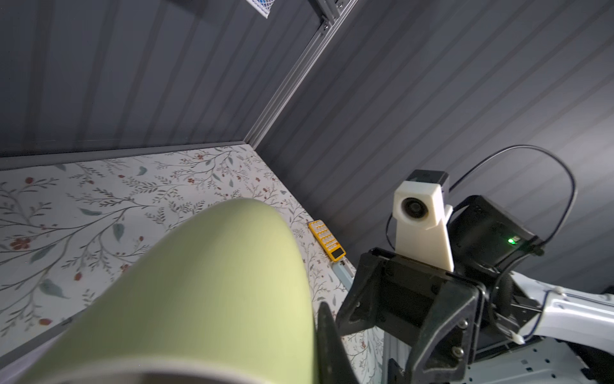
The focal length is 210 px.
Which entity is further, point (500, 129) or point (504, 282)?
point (500, 129)

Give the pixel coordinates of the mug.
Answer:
(216, 282)

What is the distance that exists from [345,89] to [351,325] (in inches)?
24.78

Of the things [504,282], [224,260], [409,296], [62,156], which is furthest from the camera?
[62,156]

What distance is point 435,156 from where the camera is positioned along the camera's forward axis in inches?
24.09

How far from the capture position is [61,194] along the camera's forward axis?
0.313 metres

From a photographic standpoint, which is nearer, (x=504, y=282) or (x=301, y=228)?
(x=504, y=282)

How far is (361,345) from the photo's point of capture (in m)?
0.531

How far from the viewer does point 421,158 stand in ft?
2.054

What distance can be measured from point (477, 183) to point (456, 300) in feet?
1.861

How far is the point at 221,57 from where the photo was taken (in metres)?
0.453

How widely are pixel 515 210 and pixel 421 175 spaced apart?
0.594m

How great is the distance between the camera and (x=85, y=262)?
286mm

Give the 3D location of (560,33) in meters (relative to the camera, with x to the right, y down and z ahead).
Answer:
(0.551, -0.324, 0.470)

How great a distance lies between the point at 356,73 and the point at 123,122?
0.583m

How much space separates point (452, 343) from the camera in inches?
6.51

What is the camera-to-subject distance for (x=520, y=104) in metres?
0.520

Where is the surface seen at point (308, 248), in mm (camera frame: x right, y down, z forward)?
(2, 153, 628)
